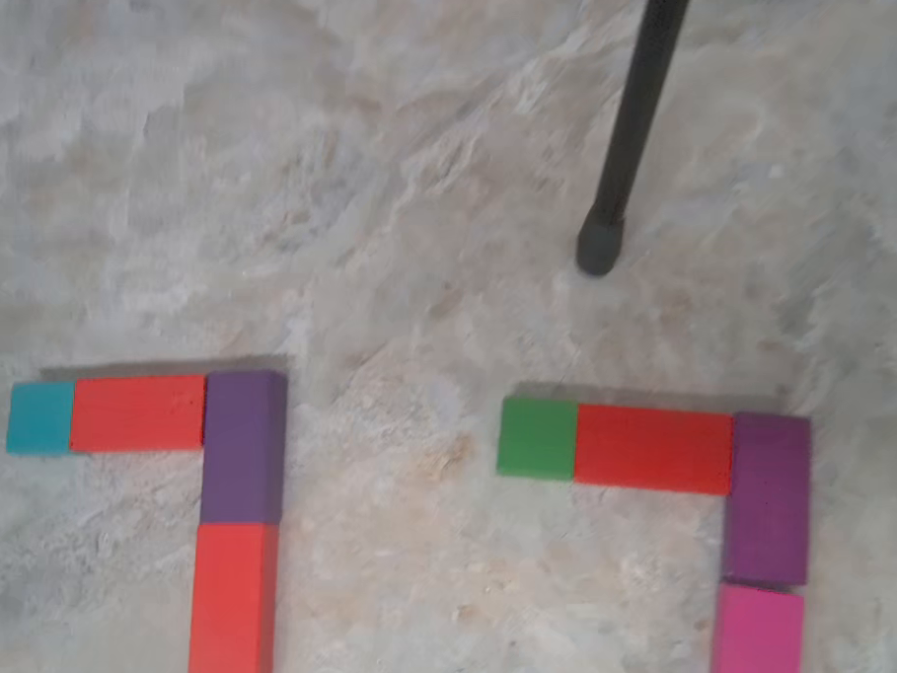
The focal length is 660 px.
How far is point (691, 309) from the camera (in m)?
0.282
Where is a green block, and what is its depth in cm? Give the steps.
Pixel: (538, 421)
Opposite edges: (500, 435), (575, 441)
Span in the image = √((575 - 500)² + (441 - 435)²) = 75 px
Real span ≈ 3.0 cm
Depth = focal length · real span / span in the image = 660 · 3.0 / 75 = 26.4 cm
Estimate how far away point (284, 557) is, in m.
0.286
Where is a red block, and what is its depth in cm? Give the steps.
Pixel: (636, 446)
Opposite edges: (577, 444), (731, 455)
Span in the image = √((731 - 577)² + (455 - 444)²) = 154 px
Real span ≈ 5.9 cm
Depth = focal length · real span / span in the image = 660 · 5.9 / 154 = 25.3 cm
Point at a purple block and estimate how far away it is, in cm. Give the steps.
Pixel: (242, 495)
Opposite edges: (204, 445), (284, 449)
Span in the image = √((284 - 204)² + (449 - 445)²) = 80 px
Real span ≈ 3.3 cm
Depth = focal length · real span / span in the image = 660 · 3.3 / 80 = 27.2 cm
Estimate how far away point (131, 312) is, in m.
0.315
